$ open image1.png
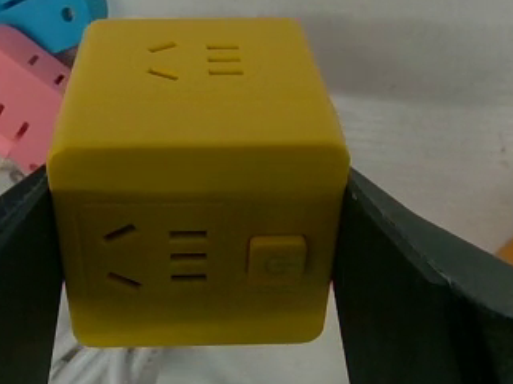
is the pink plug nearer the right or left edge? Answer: Left.
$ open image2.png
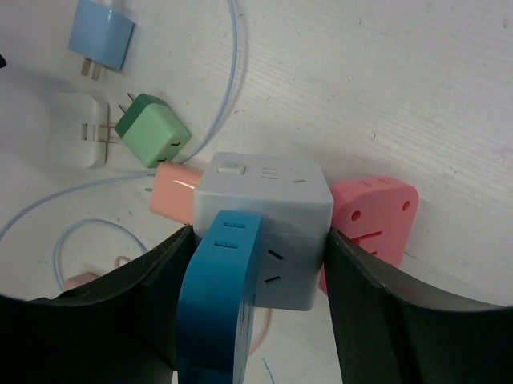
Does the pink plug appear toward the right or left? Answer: Right.
